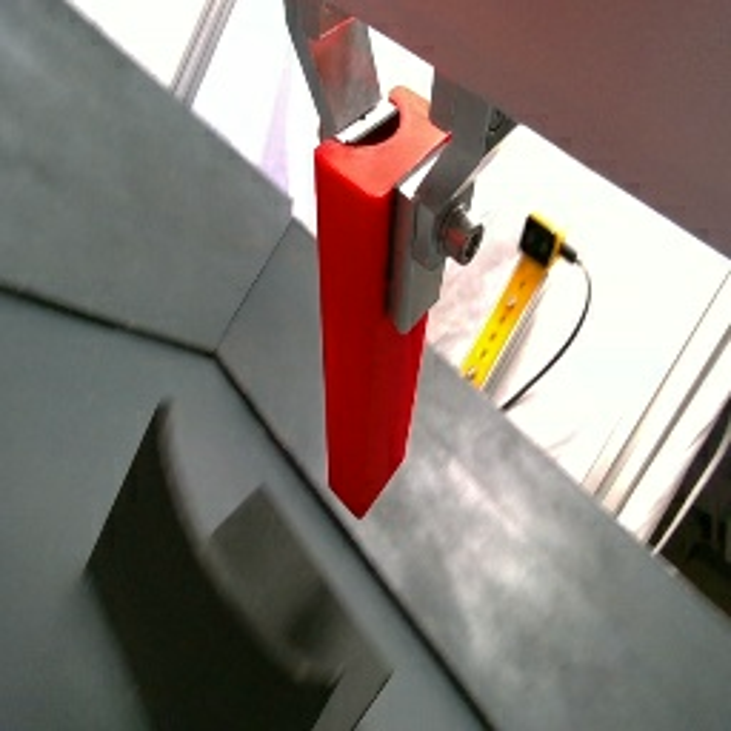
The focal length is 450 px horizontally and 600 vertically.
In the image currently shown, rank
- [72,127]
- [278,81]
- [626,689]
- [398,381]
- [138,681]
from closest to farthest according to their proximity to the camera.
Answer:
1. [398,381]
2. [138,681]
3. [626,689]
4. [72,127]
5. [278,81]

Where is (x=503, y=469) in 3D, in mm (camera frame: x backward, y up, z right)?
(-445, -76, 147)

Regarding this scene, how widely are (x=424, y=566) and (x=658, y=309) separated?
36.9cm

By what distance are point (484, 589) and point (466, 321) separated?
312 mm

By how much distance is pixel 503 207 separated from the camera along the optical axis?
0.598 m

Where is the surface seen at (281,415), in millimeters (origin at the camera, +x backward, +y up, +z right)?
(-462, -36, -78)

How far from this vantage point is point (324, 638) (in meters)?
0.248

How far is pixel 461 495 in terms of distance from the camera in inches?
16.79

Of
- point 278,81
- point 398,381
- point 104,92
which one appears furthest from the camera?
point 278,81

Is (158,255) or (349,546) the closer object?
(349,546)

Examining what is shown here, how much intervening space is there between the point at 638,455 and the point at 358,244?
47.2 cm

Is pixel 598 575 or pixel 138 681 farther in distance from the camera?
pixel 598 575

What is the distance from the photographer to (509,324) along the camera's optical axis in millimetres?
553

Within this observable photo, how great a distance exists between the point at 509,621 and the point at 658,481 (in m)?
0.219

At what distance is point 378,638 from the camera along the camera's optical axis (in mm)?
327

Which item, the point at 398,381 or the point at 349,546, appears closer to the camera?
the point at 398,381

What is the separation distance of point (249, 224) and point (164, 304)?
0.534 ft

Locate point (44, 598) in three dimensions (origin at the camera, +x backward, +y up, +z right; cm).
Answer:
(-19.0, -7.4, -13.4)

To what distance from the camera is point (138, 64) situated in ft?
1.455

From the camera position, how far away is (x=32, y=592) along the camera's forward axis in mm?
188

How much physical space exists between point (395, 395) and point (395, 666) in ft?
0.704

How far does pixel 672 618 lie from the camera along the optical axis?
1.237 ft

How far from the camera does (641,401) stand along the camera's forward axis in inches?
19.16
